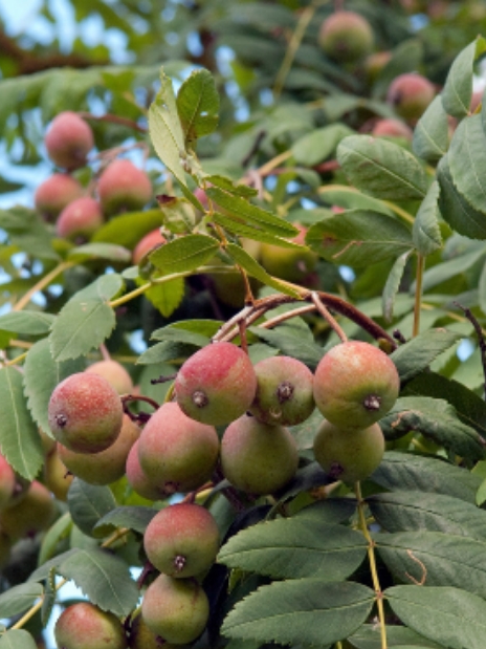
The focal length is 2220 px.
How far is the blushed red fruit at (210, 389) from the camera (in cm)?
69.1
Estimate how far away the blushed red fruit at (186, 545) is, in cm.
71.4
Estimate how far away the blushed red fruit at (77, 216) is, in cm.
95.8
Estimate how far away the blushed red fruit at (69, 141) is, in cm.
101.4
